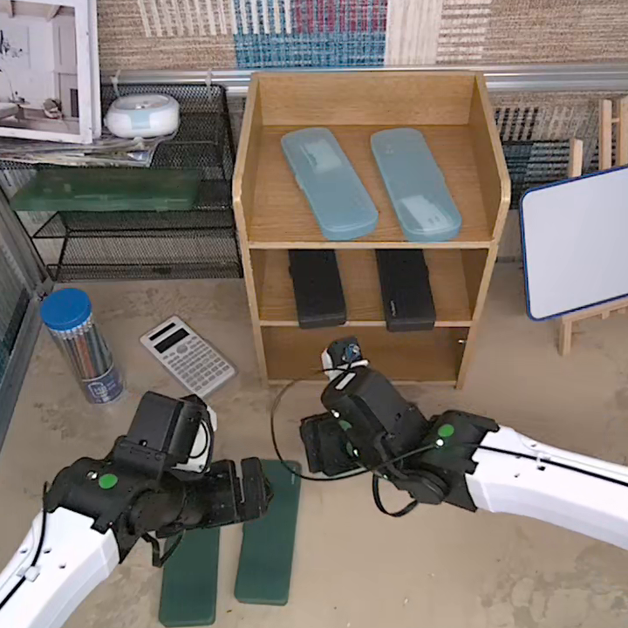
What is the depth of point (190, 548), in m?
0.908
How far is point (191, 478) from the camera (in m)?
0.678
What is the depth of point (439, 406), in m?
1.044
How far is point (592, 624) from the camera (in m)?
0.843
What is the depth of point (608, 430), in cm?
101.0
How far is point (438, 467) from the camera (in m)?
0.585
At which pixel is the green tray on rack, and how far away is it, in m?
(49, 187), 1.009 m
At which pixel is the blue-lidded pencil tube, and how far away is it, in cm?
(68, 311), 90.8 cm
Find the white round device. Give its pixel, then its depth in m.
(135, 114), 0.885 m
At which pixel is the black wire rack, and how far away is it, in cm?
(69, 243), 118.3 cm
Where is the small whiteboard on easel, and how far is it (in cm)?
(590, 241), 100.5 cm
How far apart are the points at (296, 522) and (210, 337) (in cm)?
35.8
